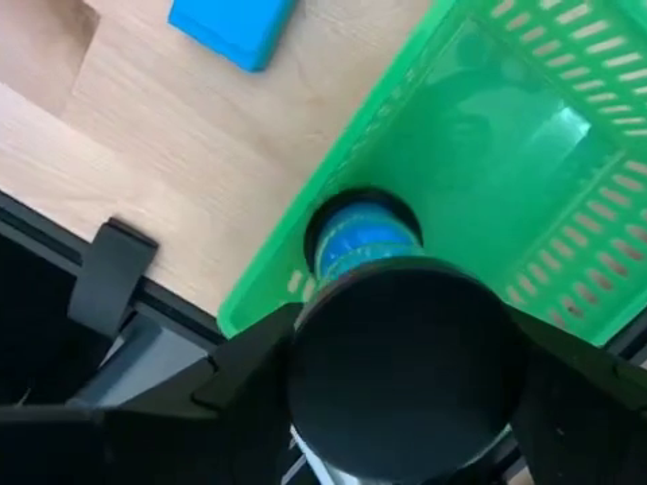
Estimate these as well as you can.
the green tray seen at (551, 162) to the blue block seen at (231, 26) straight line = 14 centimeters
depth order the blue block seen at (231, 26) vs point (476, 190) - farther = point (476, 190)
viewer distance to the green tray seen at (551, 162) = 18 centimeters
